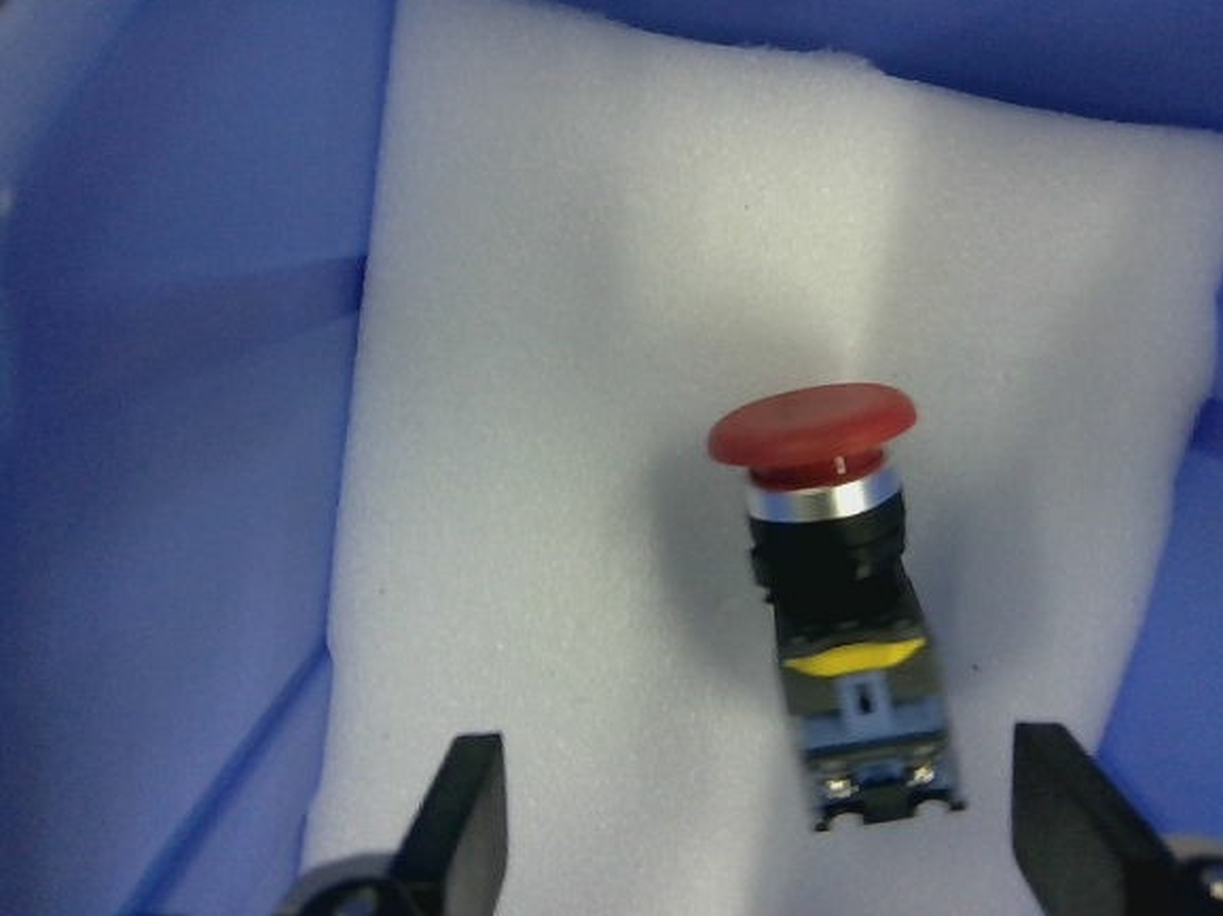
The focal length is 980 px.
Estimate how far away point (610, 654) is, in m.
0.212
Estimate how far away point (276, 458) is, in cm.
16.3
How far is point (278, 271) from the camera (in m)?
0.150
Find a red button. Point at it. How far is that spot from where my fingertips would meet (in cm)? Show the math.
Where the fingertips would meet: pixel (753, 762), depth: about 16.0 cm
Red button: pixel (807, 438), depth: about 17.2 cm
Ahead = object depth - fingertip depth = 17.2 - 16.0 = 1.2 cm
Right of the fingertips: about 1.0 cm
Down from the fingertips: about -5.2 cm
Total distance = sqrt(ahead^2 + right^2 + down^2) = sqrt(1.2^2 + 1.0^2 + (-5.2)^2) = 5.4 cm
